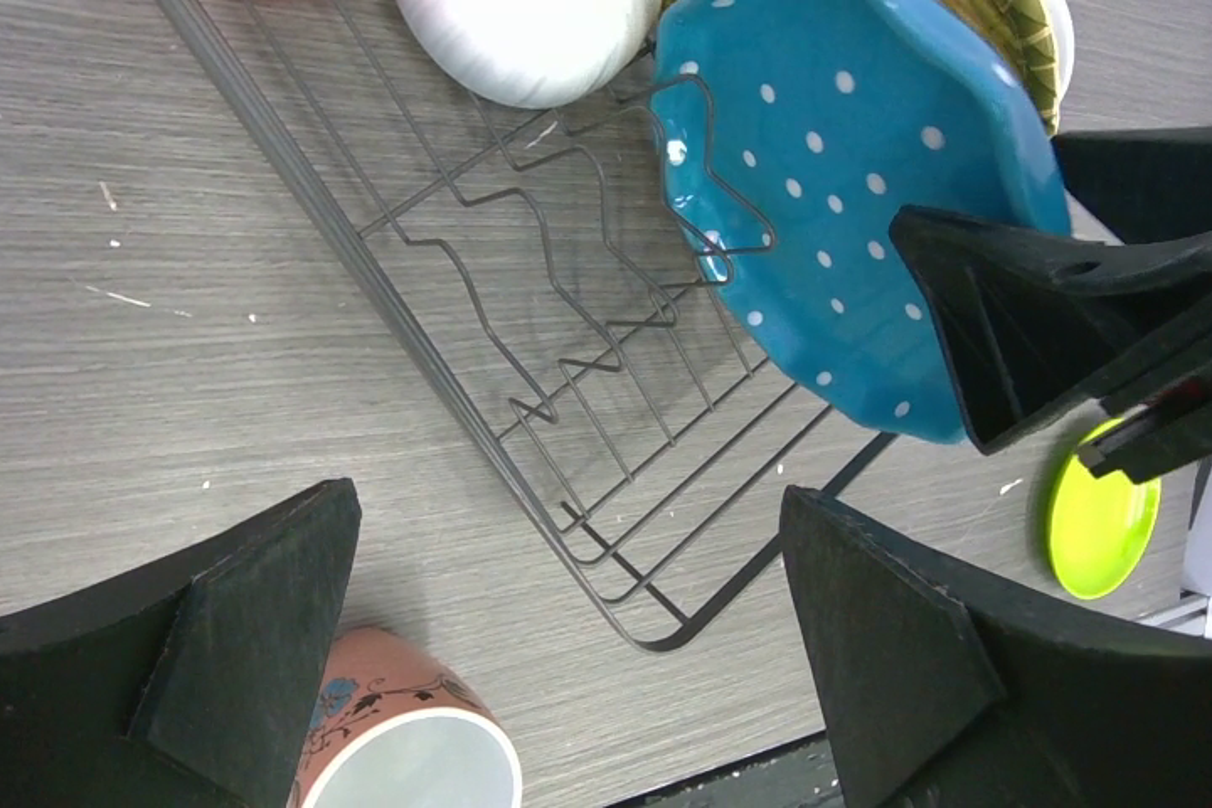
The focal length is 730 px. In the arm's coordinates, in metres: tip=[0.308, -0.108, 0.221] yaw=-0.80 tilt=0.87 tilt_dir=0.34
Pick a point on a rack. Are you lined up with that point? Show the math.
Rack: at (596, 371)
Where the gripper would land if it went straight down: (369, 405)
Gap right in the image: about 0.116 m
Gap up in the image: about 0.013 m
Image right, in the arm's axes = (cos(yaw), sin(yaw)) = (cos(-0.80), sin(-0.80)) = (0.697, -0.717)
Image up, in the arm's axes = (-sin(yaw), cos(yaw)) = (0.717, 0.697)
Move = gap right * image right + gap up * image up = 0.116 * (0.697, -0.717) + 0.013 * (0.717, 0.697) = (0.090, -0.074) m
Goal = tip + move = (0.308, -0.108) + (0.090, -0.074) = (0.398, -0.182) m
Length of the move = sqrt(0.090^2 + (-0.074)^2) = 0.117 m
Lined up (within 0.02 m)? 0.117 >= 0.02, so no
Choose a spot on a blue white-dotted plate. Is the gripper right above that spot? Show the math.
Blue white-dotted plate: at (874, 113)
Where the gripper would land if it went straight down: (369, 405)
Gap right in the image: about 0.131 m
Gap up in the image: about 0.104 m
Image right, in the arm's axes = (cos(yaw), sin(yaw)) = (cos(-0.80), sin(-0.80)) = (0.697, -0.717)
Image up, in the arm's axes = (-sin(yaw), cos(yaw)) = (0.717, 0.697)
Move = gap right * image right + gap up * image up = 0.131 * (0.697, -0.717) + 0.104 * (0.717, 0.697) = (0.166, -0.021) m
Goal = tip + move = (0.308, -0.108) + (0.166, -0.021) = (0.474, -0.129) m
Length of the move = sqrt(0.166^2 + (-0.021)^2) = 0.167 m
Lined up (within 0.02 m)? 0.167 >= 0.02, so no
